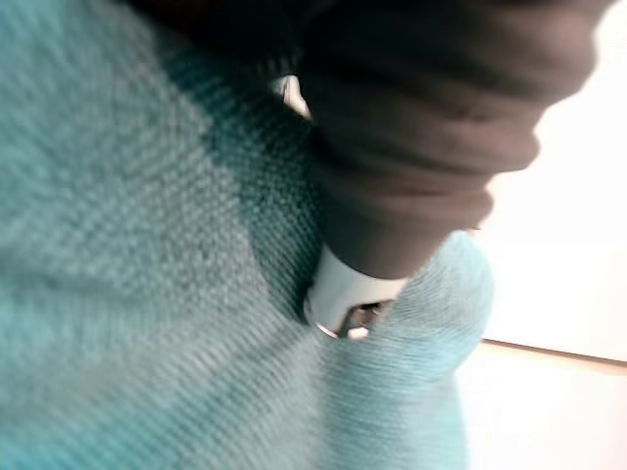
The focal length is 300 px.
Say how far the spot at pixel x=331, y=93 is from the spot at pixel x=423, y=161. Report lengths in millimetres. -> Around 24 millimeters.
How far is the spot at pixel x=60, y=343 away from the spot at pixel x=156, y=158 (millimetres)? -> Around 46 millimeters.
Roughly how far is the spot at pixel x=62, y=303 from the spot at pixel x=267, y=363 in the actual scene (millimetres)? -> Around 52 millimeters.
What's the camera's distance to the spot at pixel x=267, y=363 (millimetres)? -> Around 89 millimeters.
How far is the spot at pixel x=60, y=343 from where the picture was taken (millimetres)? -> Around 65 millimeters.
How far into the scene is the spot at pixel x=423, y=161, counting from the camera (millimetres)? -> Around 61 millimeters.
